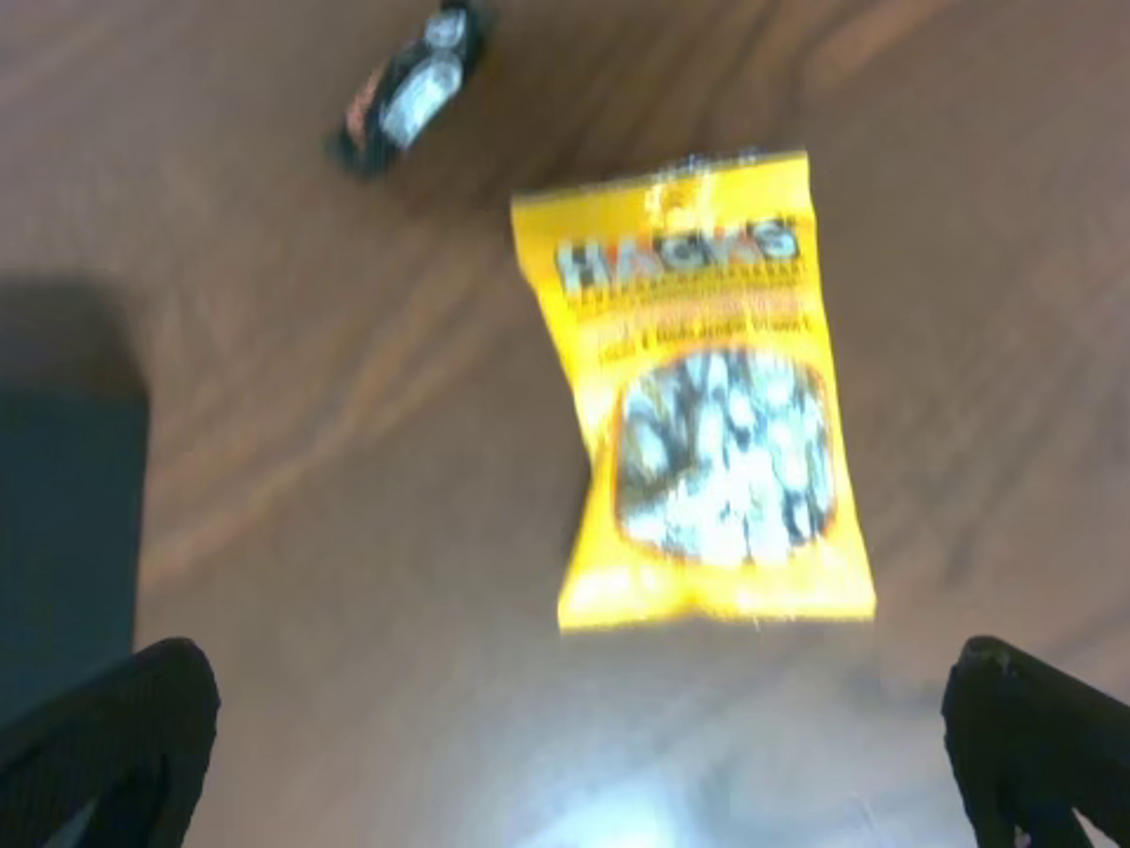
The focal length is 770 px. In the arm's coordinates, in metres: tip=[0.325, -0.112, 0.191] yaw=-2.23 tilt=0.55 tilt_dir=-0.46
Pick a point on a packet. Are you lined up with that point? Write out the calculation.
Packet: pixel (669, 257)
Spot straight below the gripper: (632, 575)
Error right in the image ≈ 0.013 m
Error up in the image ≈ 0.112 m
Image right, in the arm's axes = (cos(yaw), sin(yaw)) = (cos(-2.23), sin(-2.23)) = (-0.612, -0.790)
Image up, in the arm's axes = (-sin(yaw), cos(yaw)) = (0.790, -0.612)
Move = error right × image right + error up × image up = 0.013 × (-0.612, -0.790) + 0.112 × (0.790, -0.612) = (0.081, -0.079) m
New position = tip + move = (0.325, -0.112) + (0.081, -0.079) = (0.406, -0.191) m
Length of the move = √(0.081² + (-0.079)²) = 0.113 m
Lined up (within 0.02 m)? 0.113 ≥ 0.02, so no
